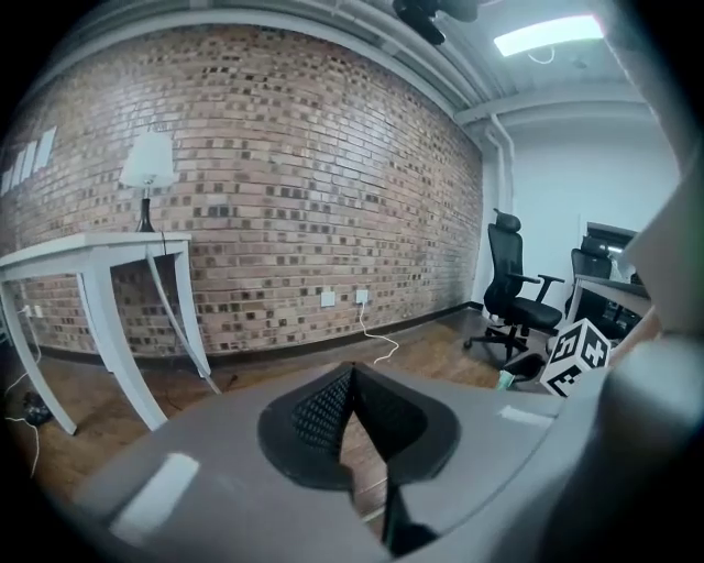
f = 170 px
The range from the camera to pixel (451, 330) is 4.9ft.
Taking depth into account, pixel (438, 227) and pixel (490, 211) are 4.3ft apart.
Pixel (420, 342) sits 4.2ft from the camera.
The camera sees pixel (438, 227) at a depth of 4.8ft.
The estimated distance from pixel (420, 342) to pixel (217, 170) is 5.8ft.
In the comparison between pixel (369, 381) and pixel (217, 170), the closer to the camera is pixel (369, 381).
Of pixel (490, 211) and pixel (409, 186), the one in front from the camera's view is pixel (409, 186).
